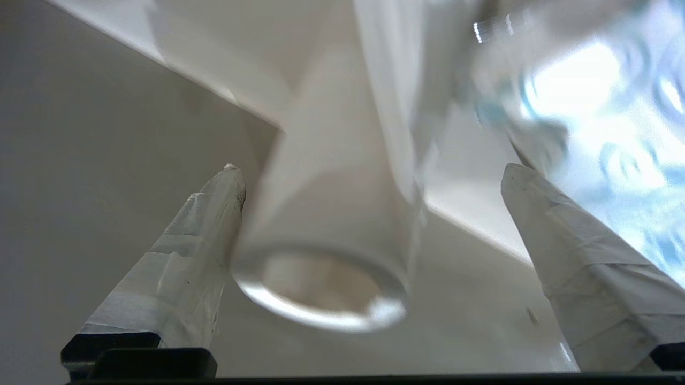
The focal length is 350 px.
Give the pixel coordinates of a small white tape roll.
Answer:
[321,289]

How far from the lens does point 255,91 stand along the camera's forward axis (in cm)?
19.2

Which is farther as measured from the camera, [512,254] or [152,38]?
[512,254]

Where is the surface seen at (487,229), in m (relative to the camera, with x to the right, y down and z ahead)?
(0.102, 0.023, 0.245)

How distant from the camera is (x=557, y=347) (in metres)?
0.24

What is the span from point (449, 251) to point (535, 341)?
0.08m

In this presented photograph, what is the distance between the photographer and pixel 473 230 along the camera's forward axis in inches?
9.62

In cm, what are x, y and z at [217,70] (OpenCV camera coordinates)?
(-6.8, -6.8, 18.7)

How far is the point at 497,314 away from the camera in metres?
0.22

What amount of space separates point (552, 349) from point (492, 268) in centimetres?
6.6

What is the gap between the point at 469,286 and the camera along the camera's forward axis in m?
0.22

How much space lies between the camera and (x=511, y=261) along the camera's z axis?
25.2 centimetres

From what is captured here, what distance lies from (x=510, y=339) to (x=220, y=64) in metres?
0.24

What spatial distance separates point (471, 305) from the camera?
0.22m

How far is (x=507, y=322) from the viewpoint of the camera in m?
0.22

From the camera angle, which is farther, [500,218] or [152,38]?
[500,218]

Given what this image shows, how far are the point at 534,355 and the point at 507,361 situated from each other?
2.5 centimetres
